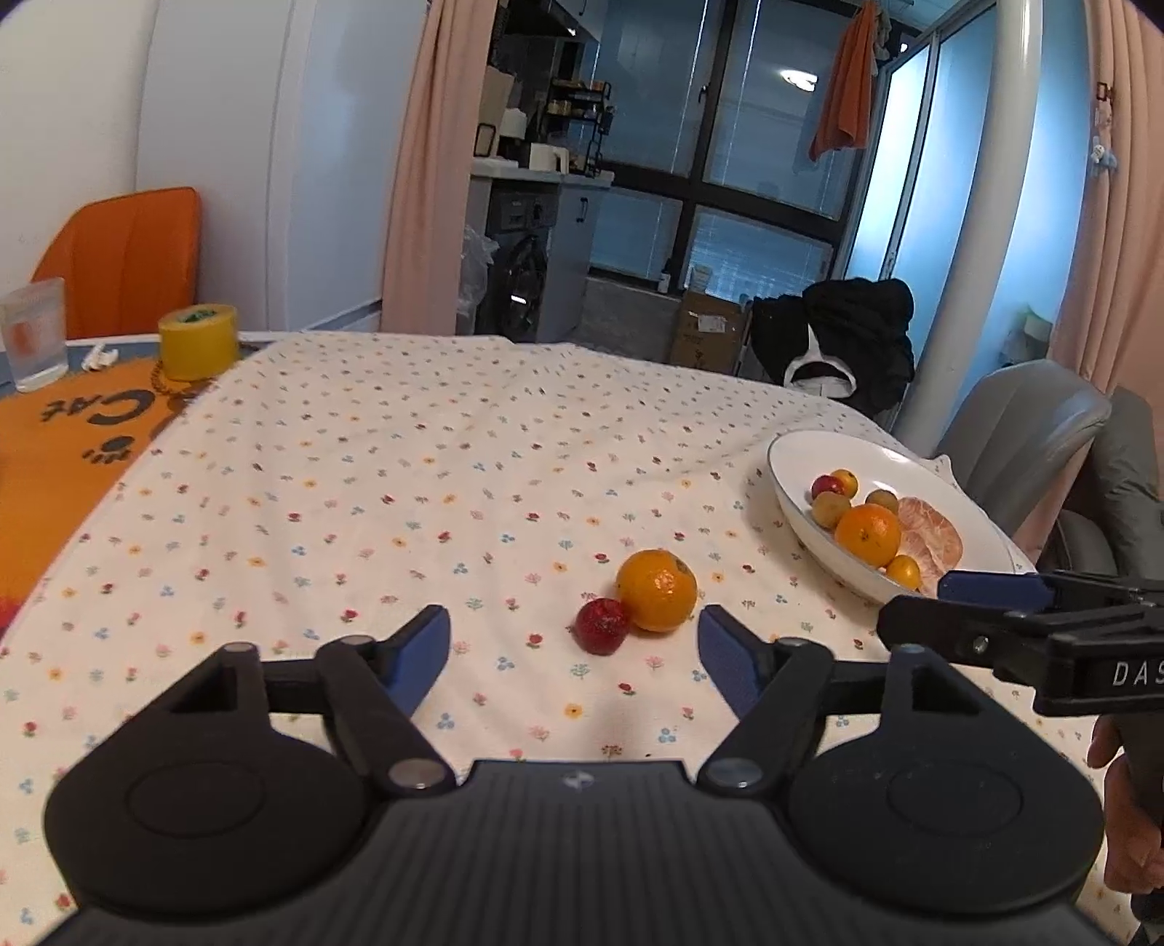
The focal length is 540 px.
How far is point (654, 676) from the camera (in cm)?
22.7
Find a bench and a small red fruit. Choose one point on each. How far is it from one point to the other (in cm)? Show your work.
Bench: pixel (407, 466), depth ≈ 32.6 cm
Small red fruit: pixel (599, 626), depth ≈ 23.0 cm
Gap in the image plane ≈ 13.6 cm
Depth gap = 32.6 - 23.0 = 9.6 cm
Total distance = sqrt(gap in the image plane^2 + depth gap^2) = sqrt(13.6^2 + 9.6^2) = 16.6 cm
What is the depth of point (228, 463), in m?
0.273
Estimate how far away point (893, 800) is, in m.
0.048
